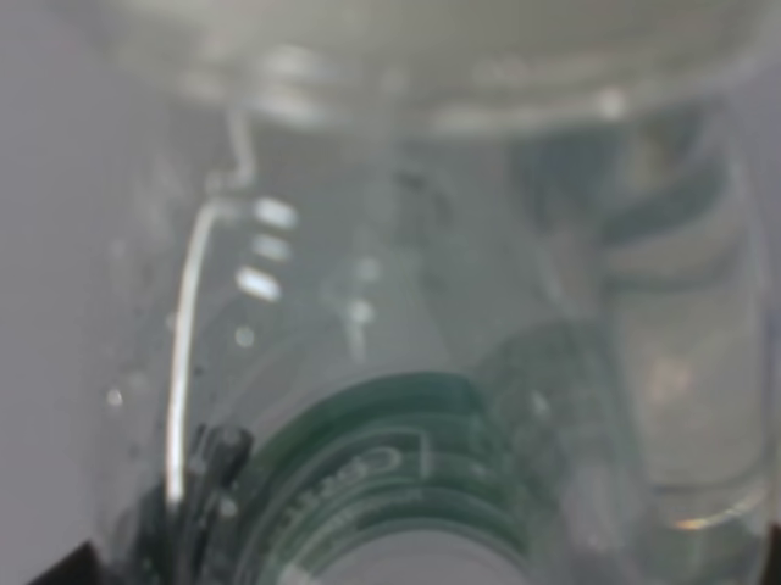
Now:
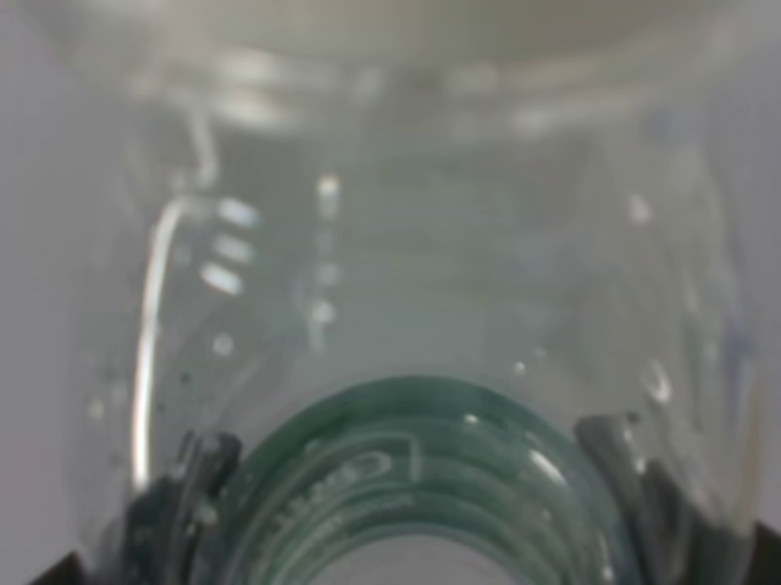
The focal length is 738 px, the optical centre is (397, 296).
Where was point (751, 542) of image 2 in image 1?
on the gripper
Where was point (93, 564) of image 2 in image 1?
on the gripper
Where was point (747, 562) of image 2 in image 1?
on the gripper
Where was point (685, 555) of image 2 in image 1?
on the gripper
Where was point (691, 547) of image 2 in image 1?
on the gripper
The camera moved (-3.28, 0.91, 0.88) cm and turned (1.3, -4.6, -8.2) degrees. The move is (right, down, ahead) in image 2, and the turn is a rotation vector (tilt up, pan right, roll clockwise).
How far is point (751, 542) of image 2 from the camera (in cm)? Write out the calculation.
In image 1: it moves with the camera, so can't triangulate
Estimated depth: about 8.3 cm
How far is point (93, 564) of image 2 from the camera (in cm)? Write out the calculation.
In image 1: it moves with the camera, so can't triangulate
Estimated depth: about 8.0 cm
